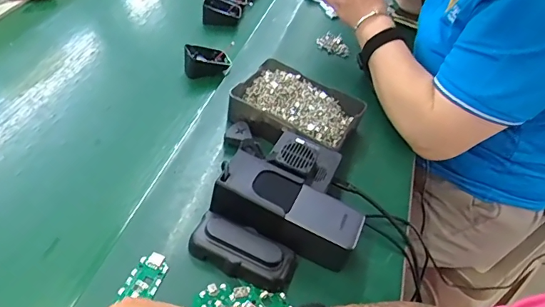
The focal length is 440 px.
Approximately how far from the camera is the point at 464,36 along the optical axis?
56.9 centimetres

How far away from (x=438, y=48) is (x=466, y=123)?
0.13 meters

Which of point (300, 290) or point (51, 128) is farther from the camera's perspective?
point (51, 128)

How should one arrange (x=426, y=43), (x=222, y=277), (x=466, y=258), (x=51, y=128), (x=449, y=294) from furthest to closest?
(x=449, y=294) > (x=466, y=258) > (x=426, y=43) > (x=51, y=128) > (x=222, y=277)

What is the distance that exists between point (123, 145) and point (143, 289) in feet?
0.72

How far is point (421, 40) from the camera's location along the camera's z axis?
0.68 meters

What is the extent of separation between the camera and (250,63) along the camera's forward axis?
0.72m

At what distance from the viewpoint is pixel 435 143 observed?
606mm

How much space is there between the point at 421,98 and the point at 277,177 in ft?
0.82

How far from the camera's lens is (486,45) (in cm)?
54.7

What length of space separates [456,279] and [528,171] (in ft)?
0.80

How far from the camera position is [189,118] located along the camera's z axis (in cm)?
61.4

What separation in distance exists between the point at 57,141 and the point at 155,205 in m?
0.17

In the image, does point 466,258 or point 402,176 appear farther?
point 466,258

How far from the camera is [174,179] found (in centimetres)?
52.7

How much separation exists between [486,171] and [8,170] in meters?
0.65

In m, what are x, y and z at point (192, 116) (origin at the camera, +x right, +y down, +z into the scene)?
(-0.111, -0.052, 0.617)

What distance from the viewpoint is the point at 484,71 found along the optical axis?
542 millimetres

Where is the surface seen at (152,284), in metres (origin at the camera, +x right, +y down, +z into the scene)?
(-0.117, 0.127, 0.430)

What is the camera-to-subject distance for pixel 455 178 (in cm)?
70.2

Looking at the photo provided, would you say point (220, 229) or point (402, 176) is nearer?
point (220, 229)

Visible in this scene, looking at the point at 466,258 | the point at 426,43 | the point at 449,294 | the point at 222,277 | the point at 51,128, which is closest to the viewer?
the point at 222,277

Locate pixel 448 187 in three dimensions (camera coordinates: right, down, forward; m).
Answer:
(0.276, 0.053, 0.707)
